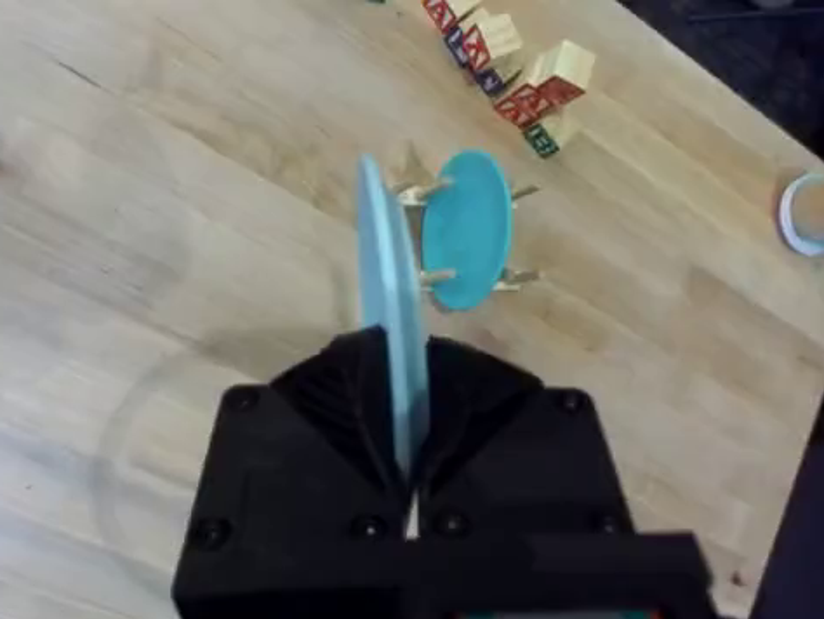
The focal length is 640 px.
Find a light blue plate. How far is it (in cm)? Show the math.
Position in the image: (468, 214)
Edges: (467, 152), (467, 308)
Span in the image = 308 - 152 = 156 px
Actual span ~ 11.2 cm
Distance from the camera = focal length * actual span / span in the image = 640 * 11.2 / 156 = 45.9 cm
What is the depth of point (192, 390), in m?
0.455
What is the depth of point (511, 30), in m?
0.484
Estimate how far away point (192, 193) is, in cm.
46.1
